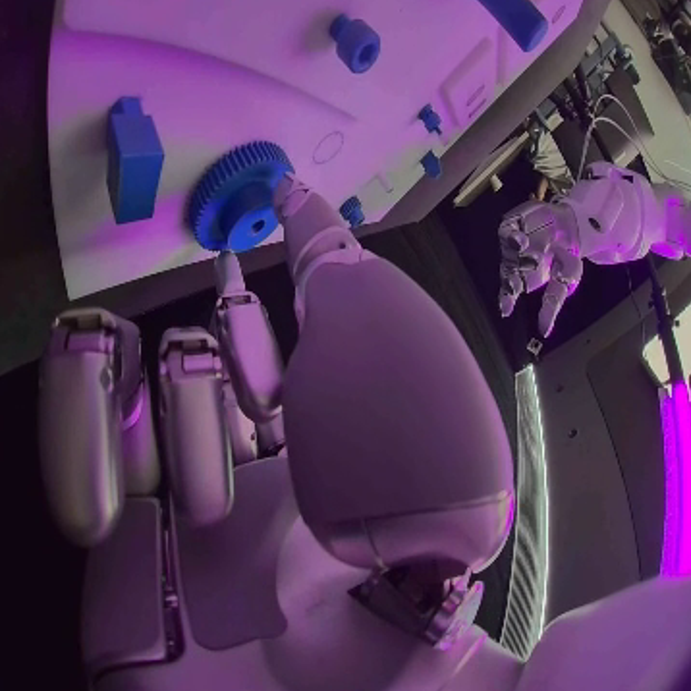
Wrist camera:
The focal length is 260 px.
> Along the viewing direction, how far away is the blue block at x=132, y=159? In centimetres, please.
Estimated at 4.0cm.
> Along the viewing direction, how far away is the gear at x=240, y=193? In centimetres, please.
Estimated at 10.3cm.
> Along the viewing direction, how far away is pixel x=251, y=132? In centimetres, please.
Estimated at 9.1cm.
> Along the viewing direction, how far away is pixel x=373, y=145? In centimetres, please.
Estimated at 17.2cm.
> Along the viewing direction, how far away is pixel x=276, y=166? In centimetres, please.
Estimated at 10.6cm.
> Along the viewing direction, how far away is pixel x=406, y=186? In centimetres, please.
Estimated at 32.3cm.
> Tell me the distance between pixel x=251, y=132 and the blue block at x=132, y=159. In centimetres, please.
I'd say 6.5cm.
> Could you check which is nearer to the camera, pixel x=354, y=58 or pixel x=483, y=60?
It looks like pixel x=354, y=58 is nearer.
